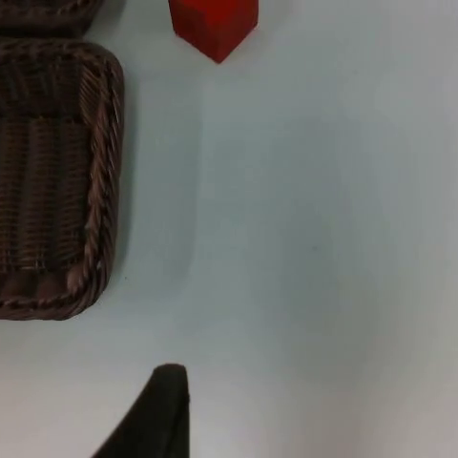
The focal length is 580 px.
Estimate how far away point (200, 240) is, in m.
0.425
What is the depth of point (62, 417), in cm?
39.3
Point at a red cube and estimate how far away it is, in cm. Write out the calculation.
Pixel: (212, 22)
Opposite edges: (175, 31), (250, 31)
Span in pixels = 250 - 175 = 75 px
True span ~ 6.0 cm
Depth = focal length * true span / span in pixels = 580 * 6.0 / 75 = 46.4 cm
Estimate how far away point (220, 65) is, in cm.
46.8
